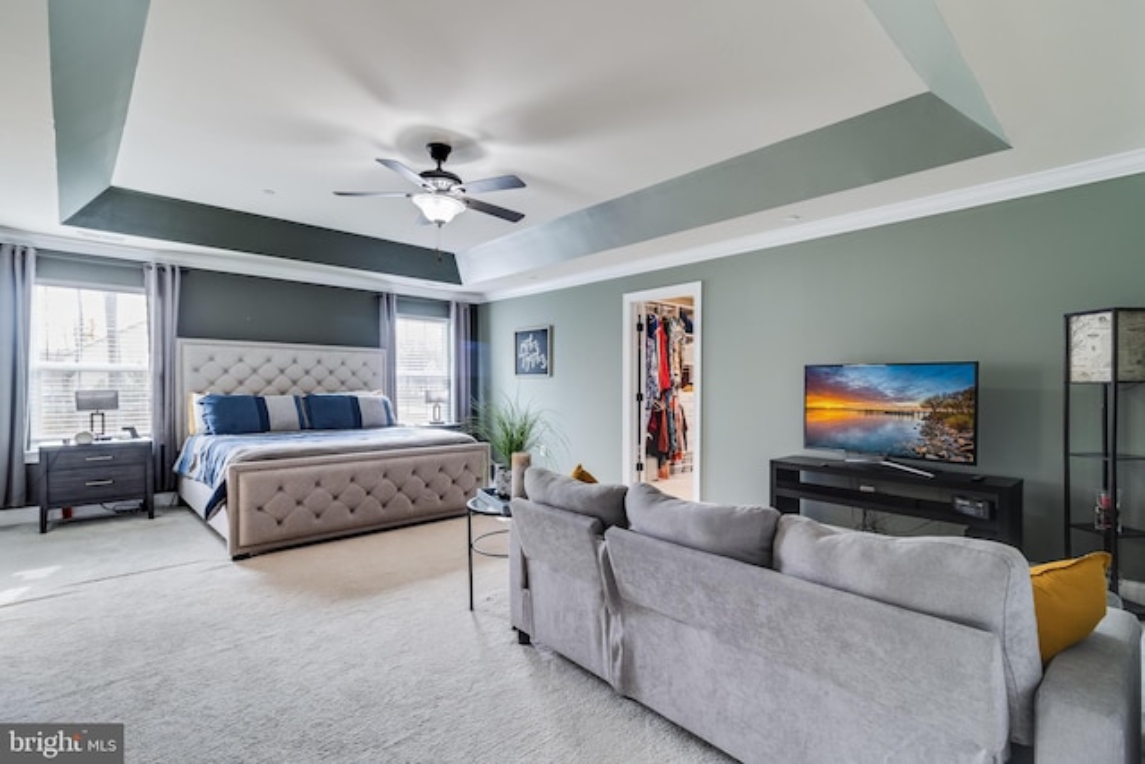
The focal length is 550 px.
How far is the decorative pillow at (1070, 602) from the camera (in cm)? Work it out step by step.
Endpoints: (1044, 562), (1044, 666)
Real size ~ 25.6 cm
Size in pixels = 666 - 562 = 104 px
Distance from the camera = focal length * real size / size in pixels = 550 * 25.6 / 104 = 135.4 cm
